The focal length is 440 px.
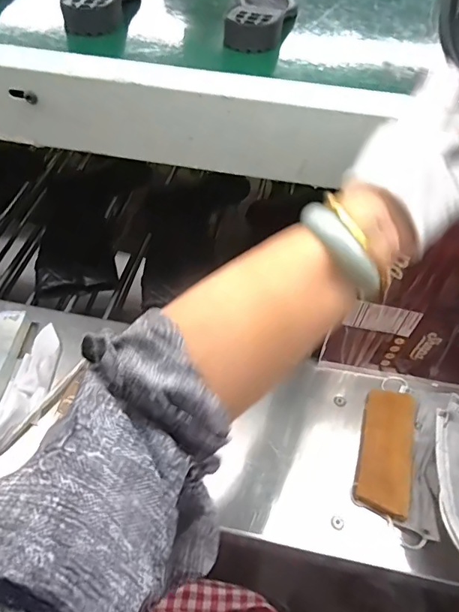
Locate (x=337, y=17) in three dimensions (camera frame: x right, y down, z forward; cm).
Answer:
(12.9, -34.4, 52.4)

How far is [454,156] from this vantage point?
0.336 metres

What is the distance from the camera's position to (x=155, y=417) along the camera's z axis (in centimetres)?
25.0

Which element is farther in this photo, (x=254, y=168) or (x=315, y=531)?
(x=315, y=531)

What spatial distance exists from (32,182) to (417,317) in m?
0.759

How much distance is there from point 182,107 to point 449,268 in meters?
0.306

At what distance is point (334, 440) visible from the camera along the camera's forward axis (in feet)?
2.566

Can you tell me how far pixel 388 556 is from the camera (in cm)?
64.9

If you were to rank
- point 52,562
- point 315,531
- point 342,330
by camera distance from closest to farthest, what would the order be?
point 52,562
point 342,330
point 315,531

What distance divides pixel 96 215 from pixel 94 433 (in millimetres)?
736

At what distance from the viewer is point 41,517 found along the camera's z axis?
0.598 feet

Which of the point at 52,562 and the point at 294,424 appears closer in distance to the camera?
the point at 52,562

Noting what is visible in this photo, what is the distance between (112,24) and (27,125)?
15.4cm

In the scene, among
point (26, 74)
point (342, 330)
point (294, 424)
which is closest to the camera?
point (26, 74)

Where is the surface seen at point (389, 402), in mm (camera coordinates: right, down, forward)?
(204, 123, 569)

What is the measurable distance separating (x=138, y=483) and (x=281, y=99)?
0.322 m

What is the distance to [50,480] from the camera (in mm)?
196

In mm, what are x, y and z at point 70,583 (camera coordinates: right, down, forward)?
(-62, 108, 171)

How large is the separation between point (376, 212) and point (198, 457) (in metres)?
0.187

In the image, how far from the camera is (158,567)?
21.5 cm

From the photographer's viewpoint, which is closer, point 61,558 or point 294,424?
point 61,558

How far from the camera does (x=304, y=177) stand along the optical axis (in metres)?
0.419

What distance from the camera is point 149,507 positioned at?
0.218 metres
